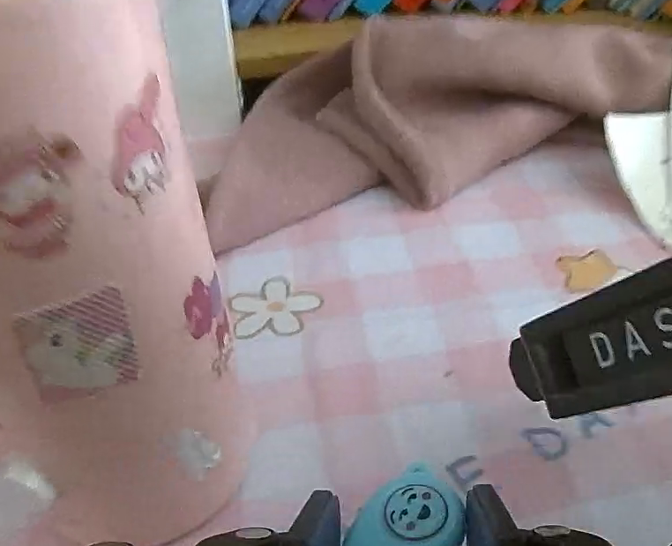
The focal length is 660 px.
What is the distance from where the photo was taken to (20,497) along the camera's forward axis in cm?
20.5

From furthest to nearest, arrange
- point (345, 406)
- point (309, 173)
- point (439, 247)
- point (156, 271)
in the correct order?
point (309, 173)
point (439, 247)
point (345, 406)
point (156, 271)

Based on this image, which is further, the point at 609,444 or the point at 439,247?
the point at 439,247

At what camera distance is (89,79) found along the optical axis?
117 mm

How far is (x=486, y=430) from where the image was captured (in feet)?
0.703

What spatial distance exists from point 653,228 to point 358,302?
153 mm

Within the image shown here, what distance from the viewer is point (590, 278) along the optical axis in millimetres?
274

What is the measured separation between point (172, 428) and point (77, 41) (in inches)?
3.96

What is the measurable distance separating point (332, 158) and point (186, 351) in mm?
200

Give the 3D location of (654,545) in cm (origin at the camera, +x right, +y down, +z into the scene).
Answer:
(9.6, 8.2, 17.1)

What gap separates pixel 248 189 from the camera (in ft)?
1.059

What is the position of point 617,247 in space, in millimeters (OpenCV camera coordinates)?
(132, -14, 290)

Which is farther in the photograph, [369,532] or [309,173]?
[309,173]

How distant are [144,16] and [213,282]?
0.248ft

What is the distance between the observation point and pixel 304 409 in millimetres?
229

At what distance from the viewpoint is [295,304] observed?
274mm

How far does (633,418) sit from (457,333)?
0.076m

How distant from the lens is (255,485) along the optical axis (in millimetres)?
204

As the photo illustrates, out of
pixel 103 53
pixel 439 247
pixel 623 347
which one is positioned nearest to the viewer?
pixel 623 347

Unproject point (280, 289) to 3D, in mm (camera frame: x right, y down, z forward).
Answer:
(-24, 7, 283)

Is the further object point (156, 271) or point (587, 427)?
point (587, 427)

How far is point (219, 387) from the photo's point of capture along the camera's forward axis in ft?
0.597

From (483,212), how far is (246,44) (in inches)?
8.69
